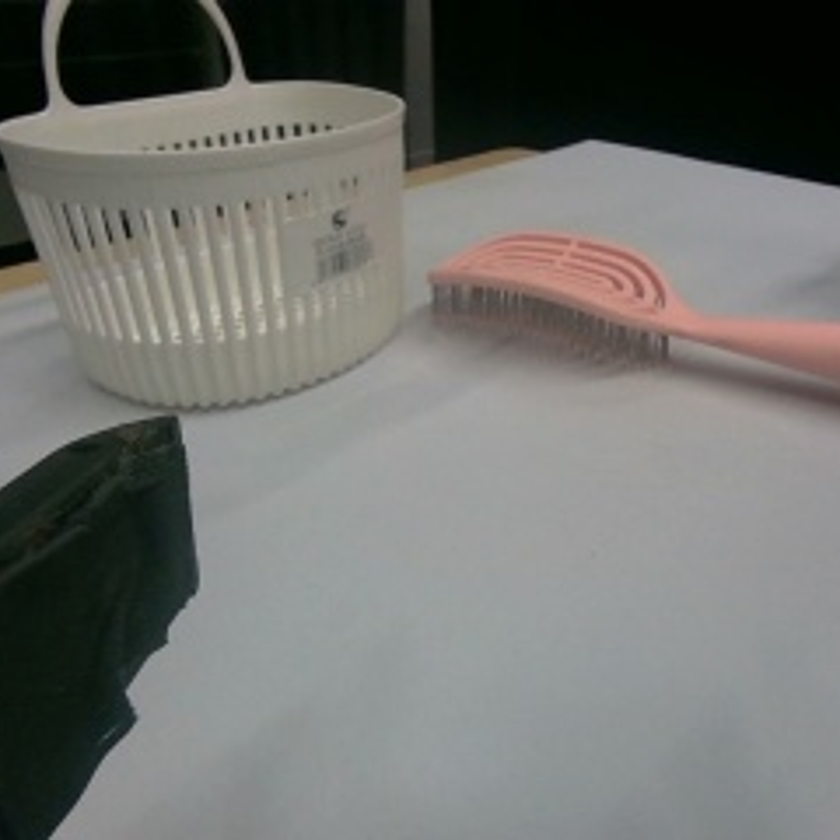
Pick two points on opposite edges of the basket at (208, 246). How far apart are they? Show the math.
True size ≈ 14.0 cm
Edge pixels: (19, 204), (400, 204)
Apparent size = 400 - 19 = 381 px
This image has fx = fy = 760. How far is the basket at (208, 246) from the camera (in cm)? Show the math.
Depth = focal length · true size / apparent size = 760 · 14.0 / 381 = 27.9 cm
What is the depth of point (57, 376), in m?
0.325
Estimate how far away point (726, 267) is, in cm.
45.2
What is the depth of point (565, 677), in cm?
19.5
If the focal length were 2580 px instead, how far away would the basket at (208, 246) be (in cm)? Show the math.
Depth = focal length · true size / apparent size = 2580 · 14.0 / 381 = 94.8 cm
